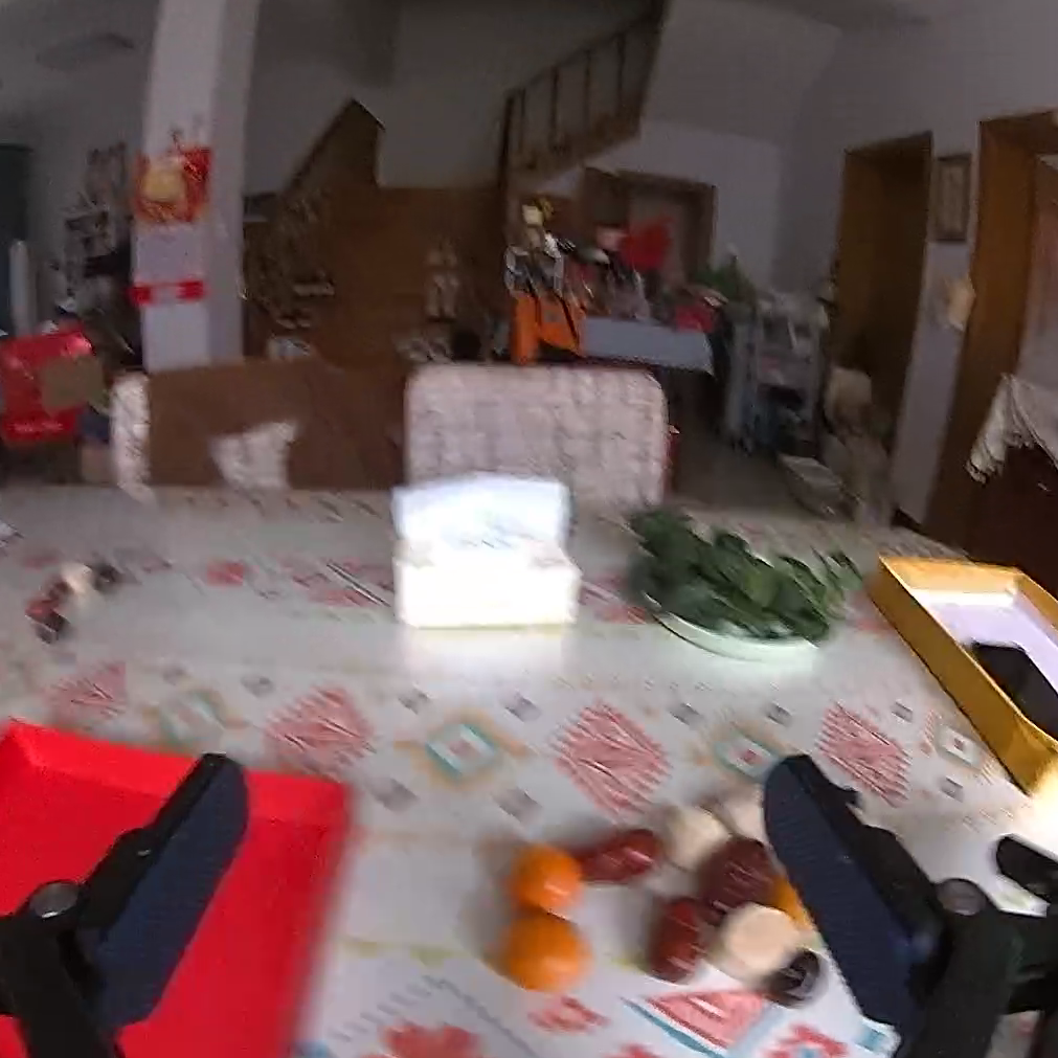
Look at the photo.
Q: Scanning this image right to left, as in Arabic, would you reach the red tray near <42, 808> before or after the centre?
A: after
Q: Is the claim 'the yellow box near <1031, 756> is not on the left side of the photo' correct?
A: yes
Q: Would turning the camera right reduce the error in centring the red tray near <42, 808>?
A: no
